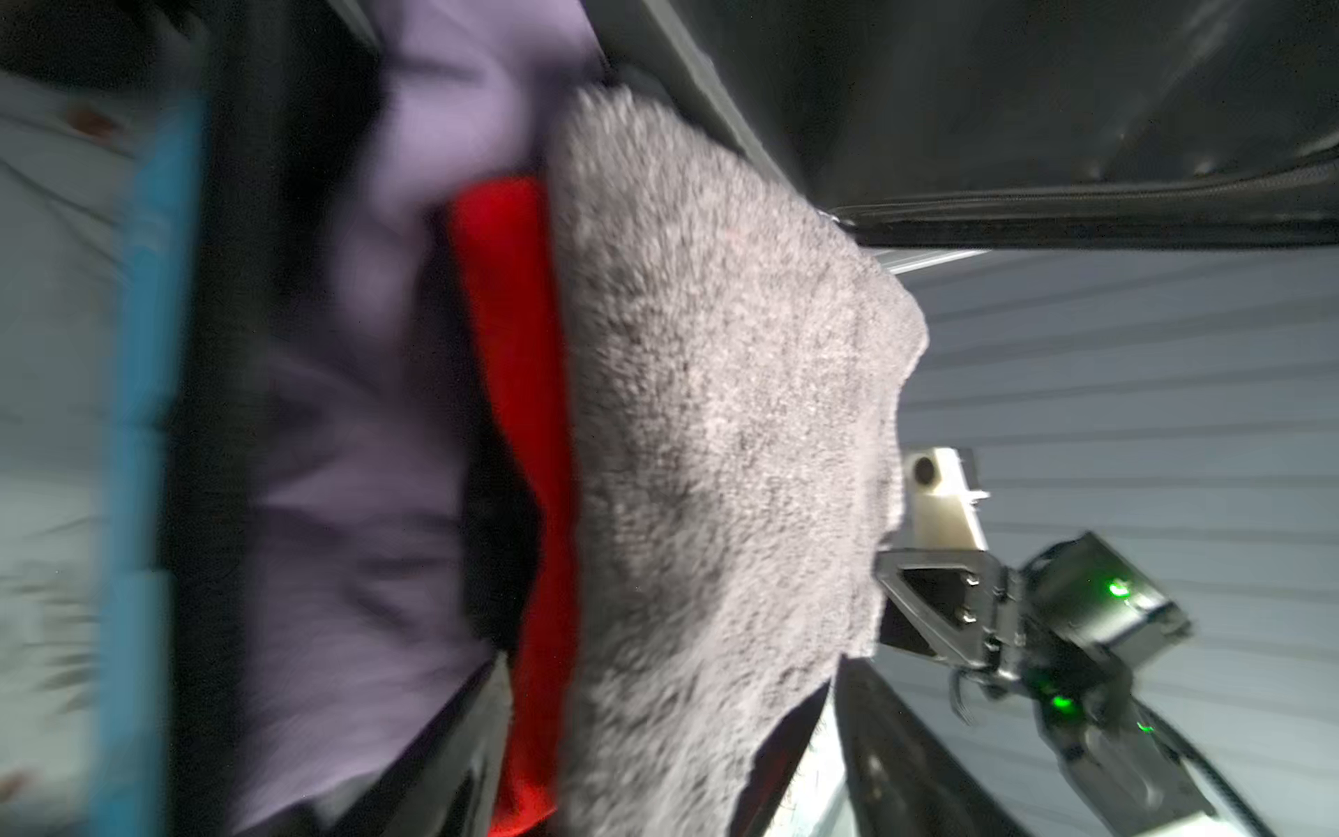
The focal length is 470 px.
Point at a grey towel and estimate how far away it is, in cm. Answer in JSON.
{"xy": [724, 435], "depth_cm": 12.3}
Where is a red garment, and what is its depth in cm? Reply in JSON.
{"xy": [508, 326], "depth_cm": 11.5}
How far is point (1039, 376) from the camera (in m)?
0.652
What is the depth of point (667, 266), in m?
0.107
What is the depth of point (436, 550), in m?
0.150
